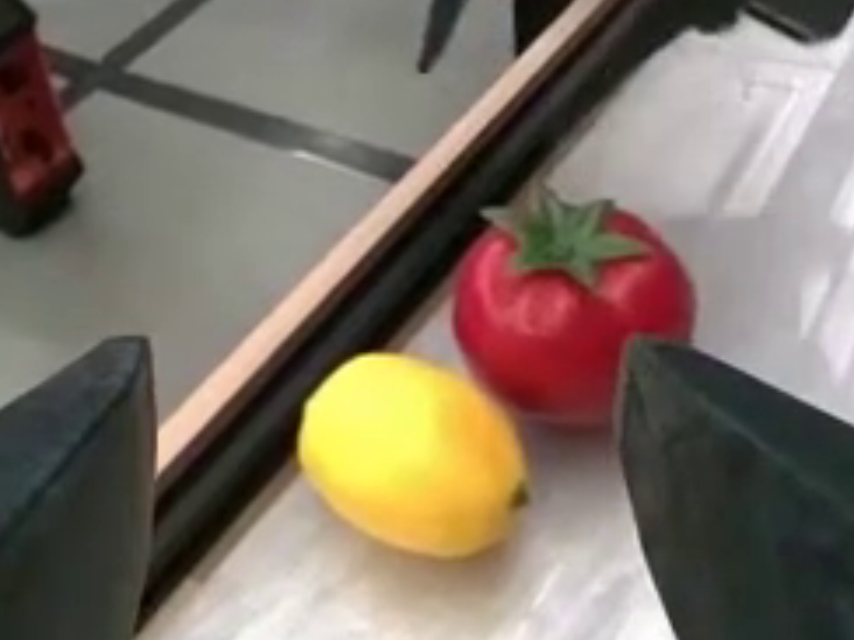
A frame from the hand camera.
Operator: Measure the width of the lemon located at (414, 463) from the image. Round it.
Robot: About 6 cm across.
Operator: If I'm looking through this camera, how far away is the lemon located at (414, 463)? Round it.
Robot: Its depth is about 30 cm.
